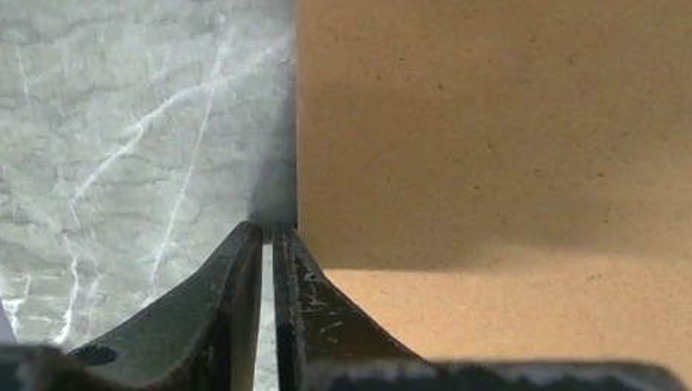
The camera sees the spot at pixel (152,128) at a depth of 14 cm.
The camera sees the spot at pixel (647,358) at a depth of 15 cm.
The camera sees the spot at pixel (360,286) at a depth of 15 cm.
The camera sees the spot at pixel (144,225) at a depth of 16 cm.
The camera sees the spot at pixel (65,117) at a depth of 14 cm.
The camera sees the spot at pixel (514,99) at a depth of 12 cm.
